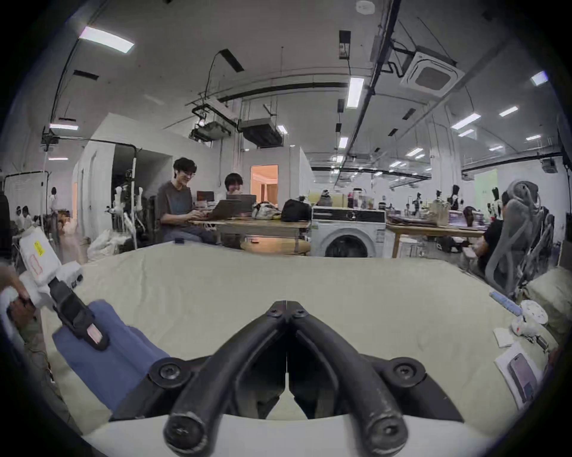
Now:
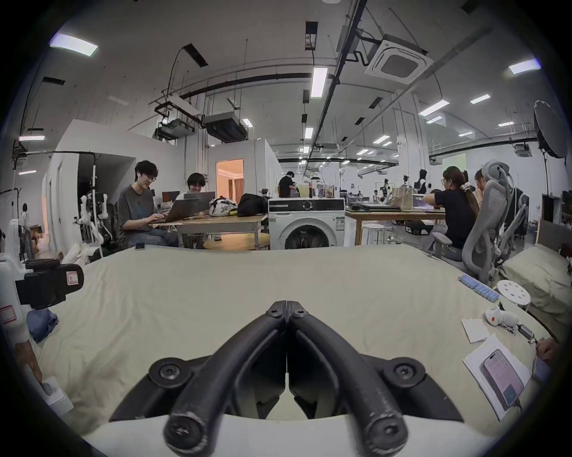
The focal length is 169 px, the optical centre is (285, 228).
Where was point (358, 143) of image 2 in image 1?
[391, 155]
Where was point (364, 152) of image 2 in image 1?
[396, 164]
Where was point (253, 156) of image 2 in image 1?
[287, 162]
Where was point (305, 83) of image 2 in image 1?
[339, 93]
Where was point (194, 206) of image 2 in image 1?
[236, 207]
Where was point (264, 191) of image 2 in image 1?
[302, 198]
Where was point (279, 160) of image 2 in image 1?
[312, 168]
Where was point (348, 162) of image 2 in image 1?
[380, 173]
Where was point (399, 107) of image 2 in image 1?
[433, 120]
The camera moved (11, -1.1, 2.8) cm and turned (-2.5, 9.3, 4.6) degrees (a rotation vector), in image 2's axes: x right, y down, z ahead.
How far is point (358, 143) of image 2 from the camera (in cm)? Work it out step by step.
In image 1: (391, 155)
Lens distortion: too large to triangulate
Depth ~ 739.5 cm
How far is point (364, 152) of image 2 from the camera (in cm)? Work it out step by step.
In image 1: (396, 164)
Lens distortion: too large to triangulate
Depth ~ 740.2 cm
